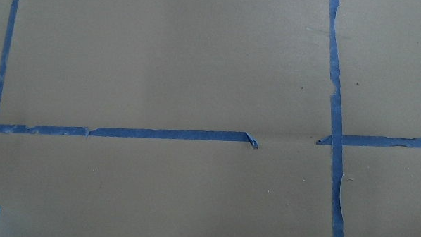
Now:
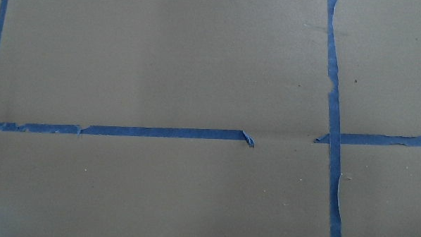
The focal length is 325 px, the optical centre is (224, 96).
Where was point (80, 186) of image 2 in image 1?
[89, 186]
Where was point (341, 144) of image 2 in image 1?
[343, 146]
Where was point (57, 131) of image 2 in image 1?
[66, 133]
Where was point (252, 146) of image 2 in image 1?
[256, 147]
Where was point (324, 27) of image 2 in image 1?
[327, 31]
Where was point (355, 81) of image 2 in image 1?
[357, 84]
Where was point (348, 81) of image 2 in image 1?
[350, 84]
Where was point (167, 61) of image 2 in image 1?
[173, 64]
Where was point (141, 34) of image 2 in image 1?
[147, 39]
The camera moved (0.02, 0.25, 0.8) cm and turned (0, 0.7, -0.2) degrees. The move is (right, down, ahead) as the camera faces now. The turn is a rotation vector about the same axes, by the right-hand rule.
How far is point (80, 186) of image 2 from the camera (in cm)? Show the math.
Same point in image 1: (89, 186)
Lens distortion: small
Corrected for the turn = (89, 186) rotated by (0, -0.7, 0.2) degrees = (84, 186)
Shift in x = 84 − 80 = 4 px, too small to triangulate
Estimated depth ≈ 34.2 cm
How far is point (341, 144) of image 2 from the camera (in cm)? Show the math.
Same point in image 1: (343, 146)
Lens distortion: small
Corrected for the turn = (343, 146) rotated by (0, -0.7, 0.2) degrees = (338, 146)
Shift in x = 338 − 341 = -3 px, too small to triangulate
Estimated depth ≈ 31.2 cm
